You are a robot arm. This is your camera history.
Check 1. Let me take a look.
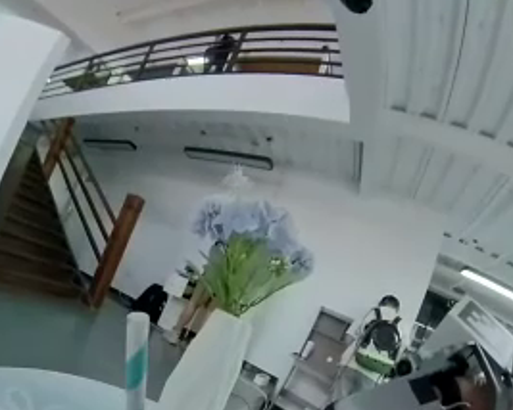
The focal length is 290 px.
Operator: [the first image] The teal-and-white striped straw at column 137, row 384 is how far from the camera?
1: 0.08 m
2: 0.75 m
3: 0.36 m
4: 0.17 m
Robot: 1
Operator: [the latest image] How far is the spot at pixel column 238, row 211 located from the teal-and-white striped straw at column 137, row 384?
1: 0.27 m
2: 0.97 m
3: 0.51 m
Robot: 1
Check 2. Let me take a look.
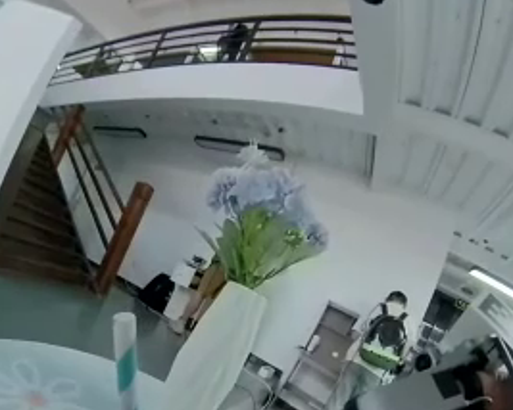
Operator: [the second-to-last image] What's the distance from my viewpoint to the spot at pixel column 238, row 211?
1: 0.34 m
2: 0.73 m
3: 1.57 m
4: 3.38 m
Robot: 1
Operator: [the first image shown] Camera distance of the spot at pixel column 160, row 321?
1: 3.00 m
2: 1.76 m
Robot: 1
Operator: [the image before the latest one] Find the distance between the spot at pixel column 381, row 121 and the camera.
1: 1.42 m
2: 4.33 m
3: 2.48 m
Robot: 3
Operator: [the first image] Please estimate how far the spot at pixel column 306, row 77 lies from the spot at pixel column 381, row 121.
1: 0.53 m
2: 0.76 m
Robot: 2
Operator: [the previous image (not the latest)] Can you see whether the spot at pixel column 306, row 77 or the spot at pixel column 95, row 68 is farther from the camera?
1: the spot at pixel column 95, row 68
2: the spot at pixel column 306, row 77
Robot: 1
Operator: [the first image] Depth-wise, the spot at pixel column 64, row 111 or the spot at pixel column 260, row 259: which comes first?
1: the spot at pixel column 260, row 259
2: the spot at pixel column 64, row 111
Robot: 1
